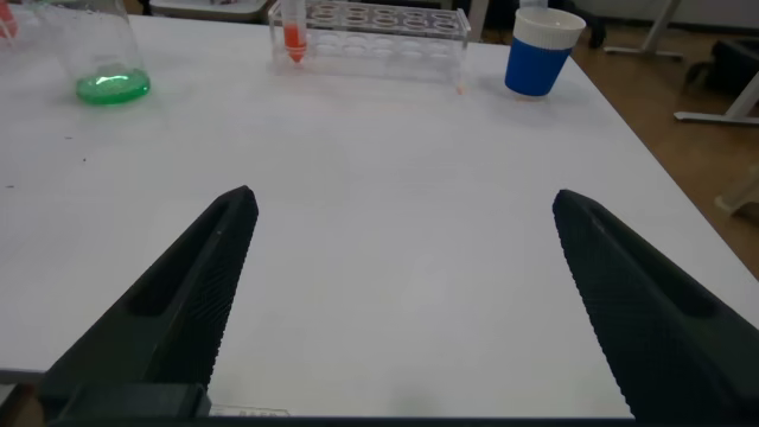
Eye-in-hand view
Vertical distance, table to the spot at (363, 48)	2.2 centimetres
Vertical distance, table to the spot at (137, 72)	2.8 centimetres
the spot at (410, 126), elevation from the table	0.0 centimetres
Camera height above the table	22.5 centimetres
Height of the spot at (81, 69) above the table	4.2 centimetres
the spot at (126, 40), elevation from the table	6.3 centimetres
